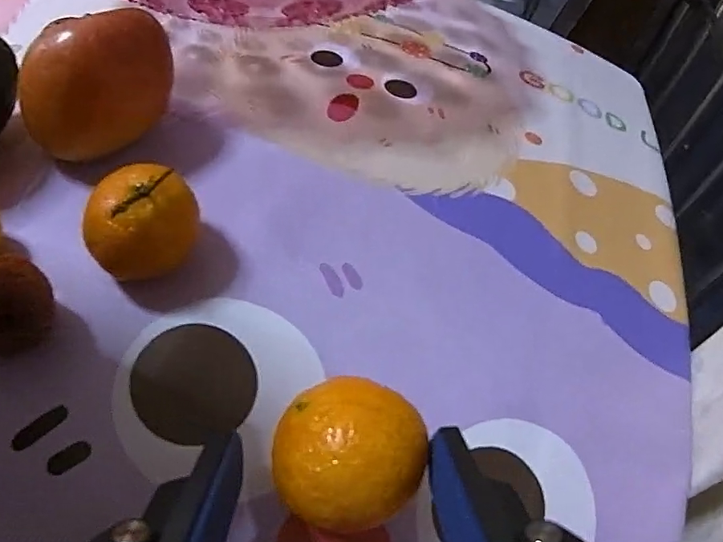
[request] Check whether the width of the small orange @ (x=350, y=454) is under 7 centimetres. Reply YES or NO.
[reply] YES
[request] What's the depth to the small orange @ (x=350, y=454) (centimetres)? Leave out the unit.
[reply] 10.6
